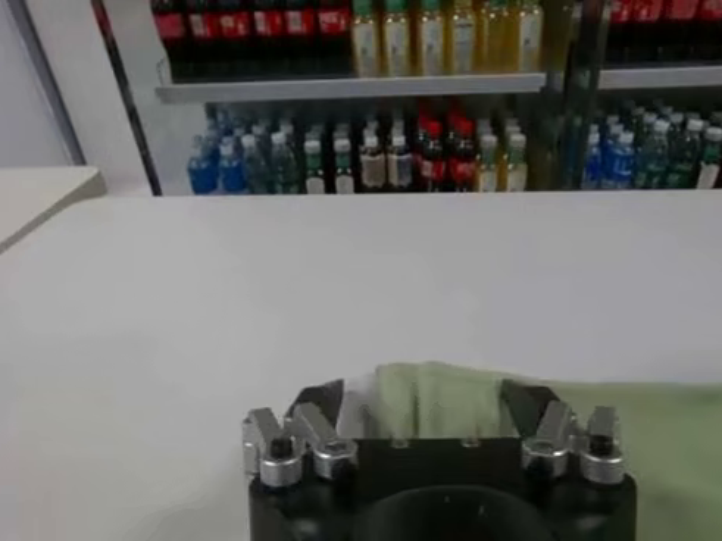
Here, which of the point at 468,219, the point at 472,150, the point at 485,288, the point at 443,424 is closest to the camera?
the point at 443,424

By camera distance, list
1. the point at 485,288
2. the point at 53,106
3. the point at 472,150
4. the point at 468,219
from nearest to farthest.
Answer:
1. the point at 485,288
2. the point at 468,219
3. the point at 472,150
4. the point at 53,106

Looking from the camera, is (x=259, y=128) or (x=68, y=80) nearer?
(x=259, y=128)

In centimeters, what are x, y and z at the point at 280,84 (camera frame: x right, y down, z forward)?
(-17.1, -39.8, 105.2)

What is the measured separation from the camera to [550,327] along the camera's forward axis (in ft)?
0.861

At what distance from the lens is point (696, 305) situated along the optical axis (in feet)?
0.881

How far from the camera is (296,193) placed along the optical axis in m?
1.220

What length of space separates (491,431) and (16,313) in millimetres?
282

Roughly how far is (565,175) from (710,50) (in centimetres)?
42.6

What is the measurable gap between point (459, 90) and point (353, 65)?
0.797 feet

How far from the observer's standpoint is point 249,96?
107.3cm

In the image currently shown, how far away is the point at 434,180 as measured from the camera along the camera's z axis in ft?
3.905

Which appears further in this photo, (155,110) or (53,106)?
(53,106)

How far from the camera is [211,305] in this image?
0.298 m

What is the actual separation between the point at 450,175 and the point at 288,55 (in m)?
0.464

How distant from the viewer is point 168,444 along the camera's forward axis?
0.709 ft

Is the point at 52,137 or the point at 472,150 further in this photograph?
the point at 52,137

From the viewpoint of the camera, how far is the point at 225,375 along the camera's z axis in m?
0.248

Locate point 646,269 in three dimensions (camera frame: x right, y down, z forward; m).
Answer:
(0.186, -0.001, 0.300)

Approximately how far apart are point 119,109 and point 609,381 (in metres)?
1.926

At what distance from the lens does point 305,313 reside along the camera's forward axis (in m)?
0.285

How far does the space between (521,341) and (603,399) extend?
0.167 feet

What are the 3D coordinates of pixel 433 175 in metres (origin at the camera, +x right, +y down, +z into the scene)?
(0.179, -0.233, 1.183)
